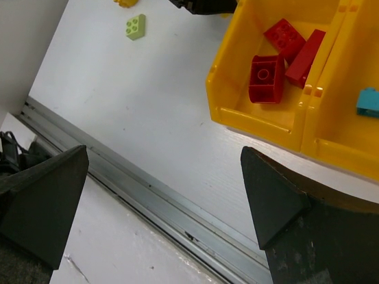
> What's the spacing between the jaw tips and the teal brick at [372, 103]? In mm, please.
Close to 232 millimetres.
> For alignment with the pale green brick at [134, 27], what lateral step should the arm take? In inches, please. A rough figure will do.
About 3 inches left.
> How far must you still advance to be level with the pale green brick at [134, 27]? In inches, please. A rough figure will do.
I'd say 15 inches.
